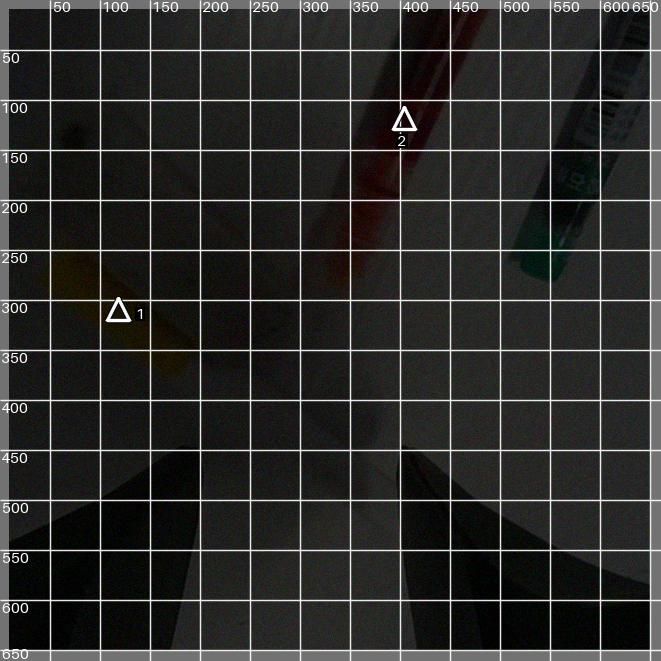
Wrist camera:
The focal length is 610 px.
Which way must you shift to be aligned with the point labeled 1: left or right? Left
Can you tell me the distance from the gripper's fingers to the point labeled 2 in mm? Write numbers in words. Eighty millimetres
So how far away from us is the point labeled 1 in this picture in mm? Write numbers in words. One hundred fourteen millimetres
